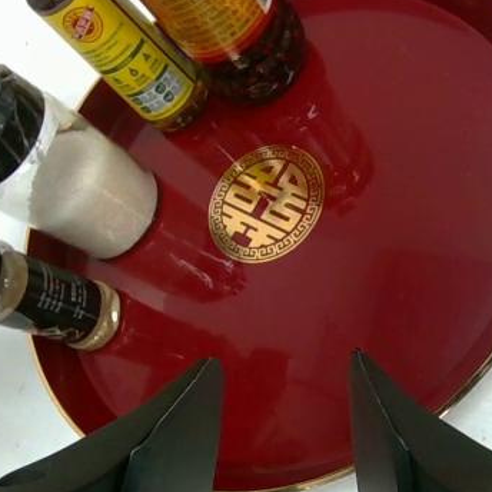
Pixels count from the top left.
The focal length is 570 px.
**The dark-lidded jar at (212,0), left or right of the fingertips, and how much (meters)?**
0.036 left

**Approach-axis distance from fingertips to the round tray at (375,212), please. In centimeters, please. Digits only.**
12.7

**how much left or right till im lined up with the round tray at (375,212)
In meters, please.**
0.041 right

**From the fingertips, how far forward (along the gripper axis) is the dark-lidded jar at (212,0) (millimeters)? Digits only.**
191

